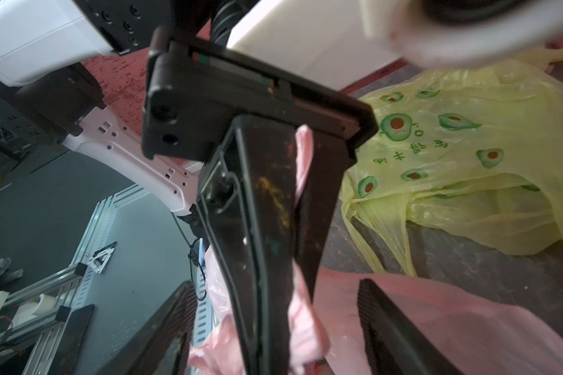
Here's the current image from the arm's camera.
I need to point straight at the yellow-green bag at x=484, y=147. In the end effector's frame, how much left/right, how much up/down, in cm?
right: 33.2 cm, then down: 5.6 cm
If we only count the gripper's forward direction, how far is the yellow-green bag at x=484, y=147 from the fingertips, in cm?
28.0 cm
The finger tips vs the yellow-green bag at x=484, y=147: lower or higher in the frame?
lower
